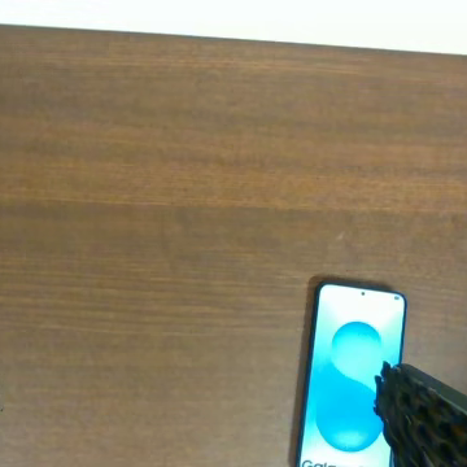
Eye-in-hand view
| fingertip-to-phone @ (x=357, y=331) distance | 287 millimetres |
